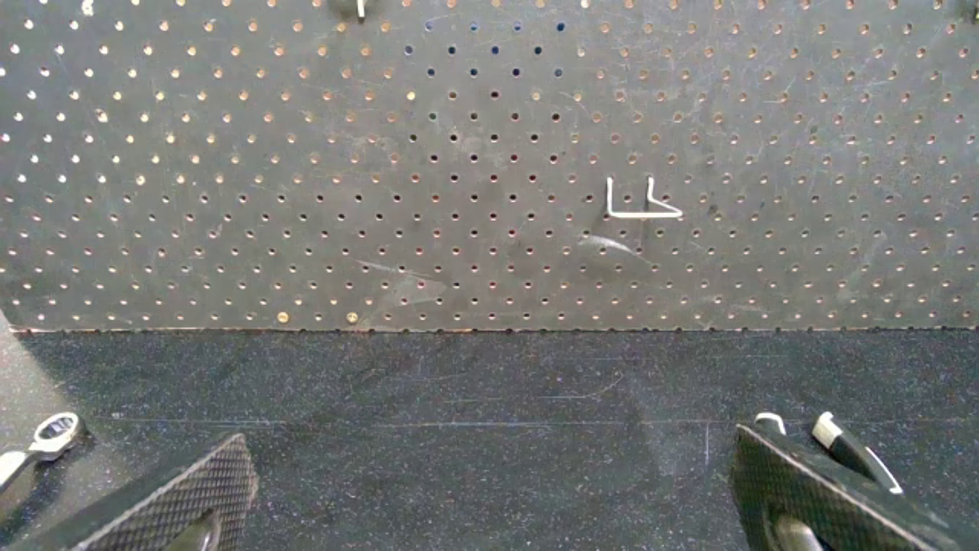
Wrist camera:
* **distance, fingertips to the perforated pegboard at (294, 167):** 0.28 metres
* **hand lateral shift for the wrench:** Left by 0.25 metres
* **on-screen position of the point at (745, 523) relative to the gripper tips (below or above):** Below
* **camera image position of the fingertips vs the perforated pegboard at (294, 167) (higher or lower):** Lower
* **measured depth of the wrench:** 0.28 metres
